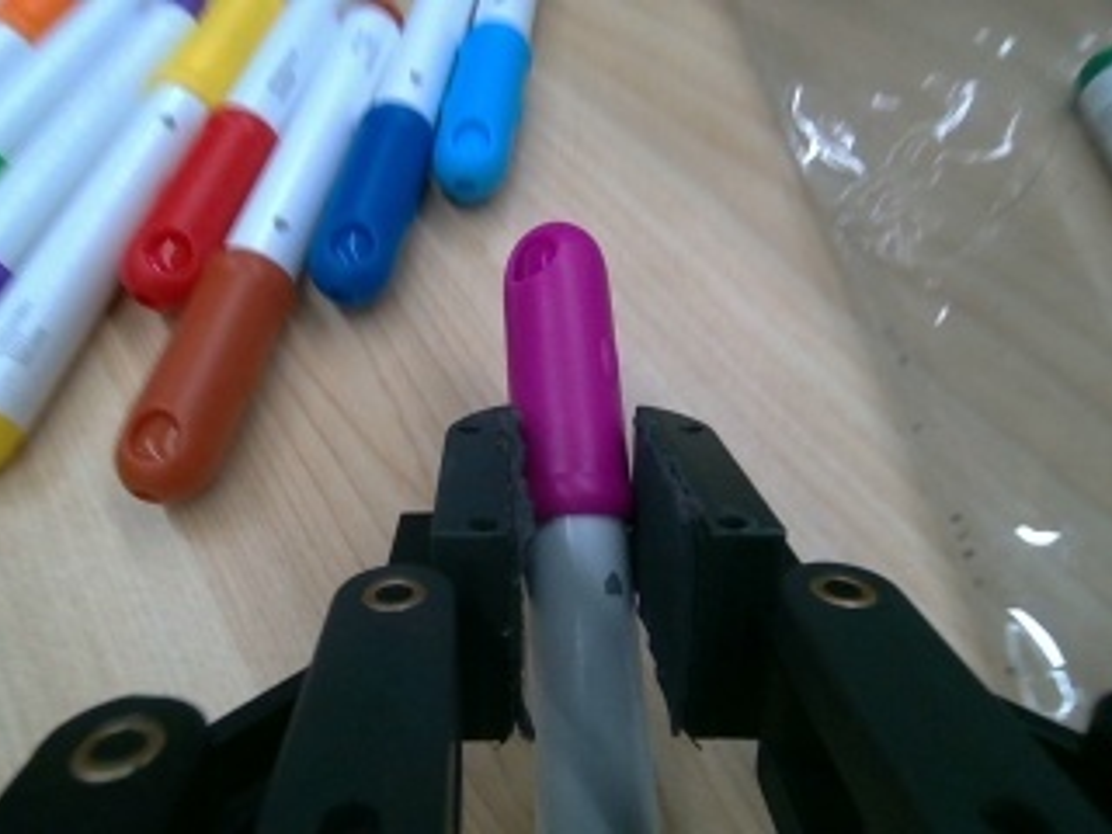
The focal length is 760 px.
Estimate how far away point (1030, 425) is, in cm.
14.2
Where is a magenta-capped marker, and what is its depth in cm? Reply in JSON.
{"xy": [557, 297], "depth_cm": 11.1}
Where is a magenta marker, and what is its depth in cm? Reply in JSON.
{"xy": [592, 755], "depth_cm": 8.2}
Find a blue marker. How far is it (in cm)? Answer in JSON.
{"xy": [481, 102], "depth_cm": 15.9}
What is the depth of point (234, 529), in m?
0.127
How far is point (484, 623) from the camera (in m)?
0.075
